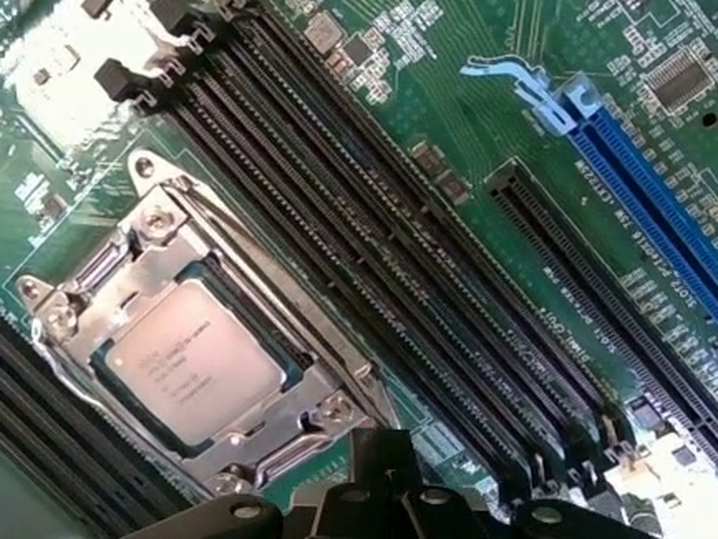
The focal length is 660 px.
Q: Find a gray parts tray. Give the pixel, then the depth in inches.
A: I can't find the gray parts tray in this picture.
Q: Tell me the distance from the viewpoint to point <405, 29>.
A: 6 in.
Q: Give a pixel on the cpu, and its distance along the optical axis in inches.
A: <191, 362>, 7 in
